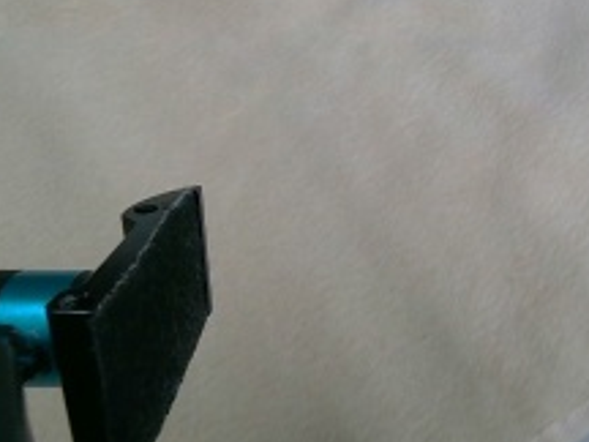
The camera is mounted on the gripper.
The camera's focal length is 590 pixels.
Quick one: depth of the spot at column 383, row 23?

Approximately 0.225 metres.

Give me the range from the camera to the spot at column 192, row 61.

Approximately 0.224 metres.

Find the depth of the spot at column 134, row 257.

Approximately 0.080 metres.

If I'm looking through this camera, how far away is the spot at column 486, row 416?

Approximately 0.145 metres.

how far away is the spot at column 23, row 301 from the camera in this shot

Approximately 0.078 metres.

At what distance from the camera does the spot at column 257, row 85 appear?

Approximately 0.213 metres.

